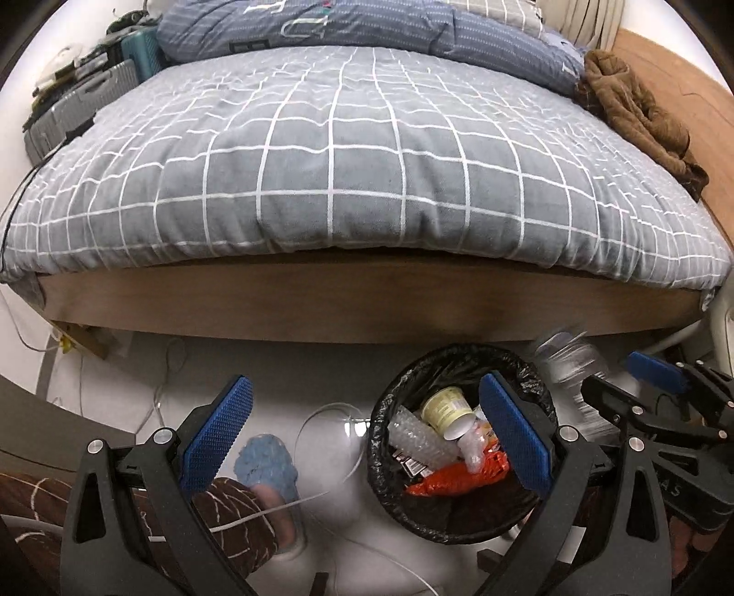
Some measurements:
From where the picture was taken, the surface at [318, 180] is about 0.171 metres away.
From where the picture was taken, the surface at [528, 328] is about 0.355 metres away.
From where the picture was taken, the surface at [179, 236] is about 0.183 metres away.
